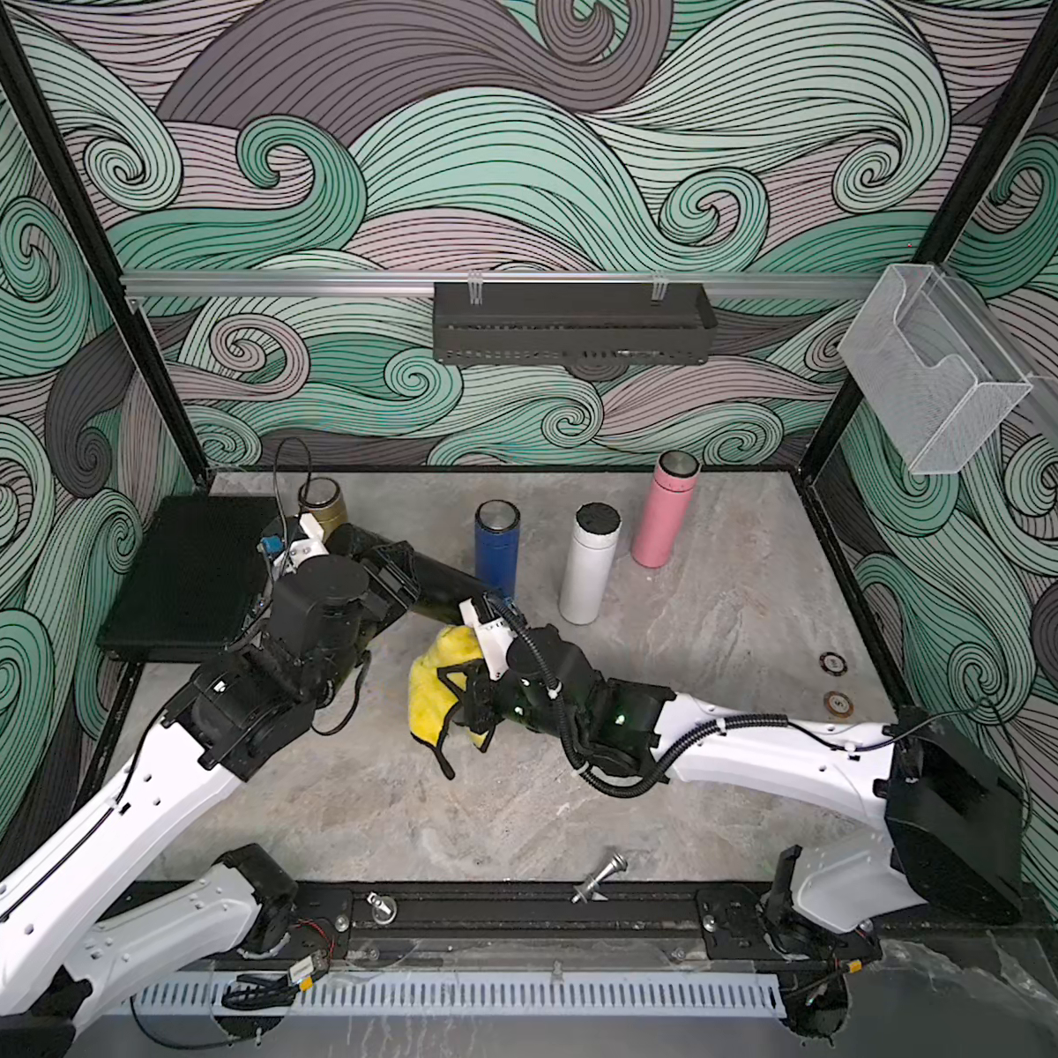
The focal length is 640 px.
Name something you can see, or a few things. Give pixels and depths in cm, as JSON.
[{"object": "pink thermos", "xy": [664, 512], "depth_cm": 99.7}, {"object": "black base rail", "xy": [339, 925], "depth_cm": 74.3}, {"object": "silver bolt", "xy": [617, 863], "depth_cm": 77.1}]
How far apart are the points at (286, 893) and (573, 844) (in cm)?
35.4
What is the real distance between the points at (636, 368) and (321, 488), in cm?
58.8
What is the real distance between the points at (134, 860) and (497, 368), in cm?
88.1
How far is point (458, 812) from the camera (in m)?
0.83
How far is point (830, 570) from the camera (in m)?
1.10
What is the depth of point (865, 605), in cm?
110.1
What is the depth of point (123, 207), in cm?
89.6
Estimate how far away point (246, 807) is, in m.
0.84
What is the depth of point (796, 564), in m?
1.10
